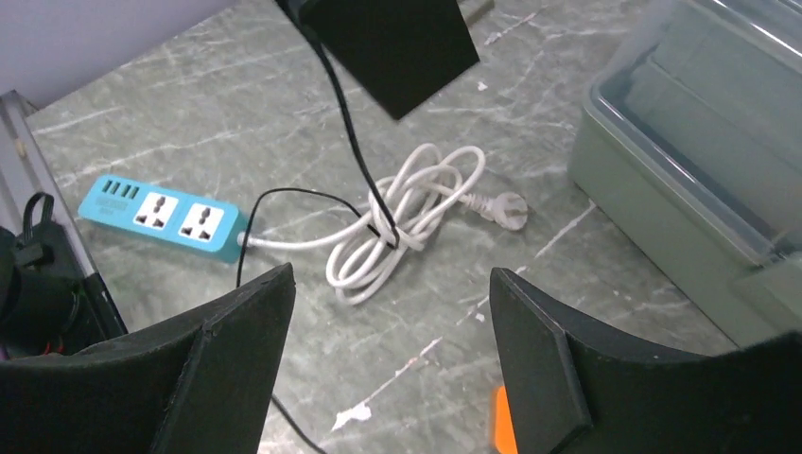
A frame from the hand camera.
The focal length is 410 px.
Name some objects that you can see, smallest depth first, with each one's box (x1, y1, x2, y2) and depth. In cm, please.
1. green plastic storage box: [568, 0, 802, 345], 27.6 cm
2. blue power strip: [78, 175, 247, 263], 37.4 cm

